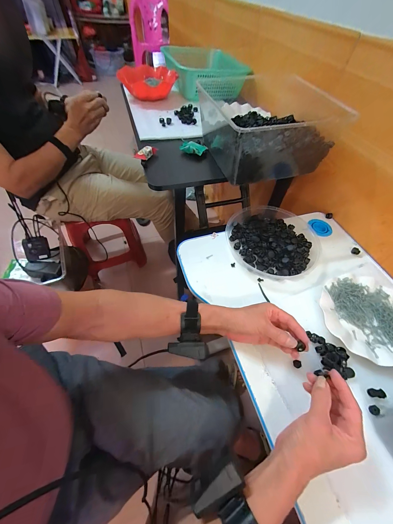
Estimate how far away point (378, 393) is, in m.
0.354
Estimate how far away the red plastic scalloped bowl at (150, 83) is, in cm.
80.1
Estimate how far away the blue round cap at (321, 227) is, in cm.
60.8
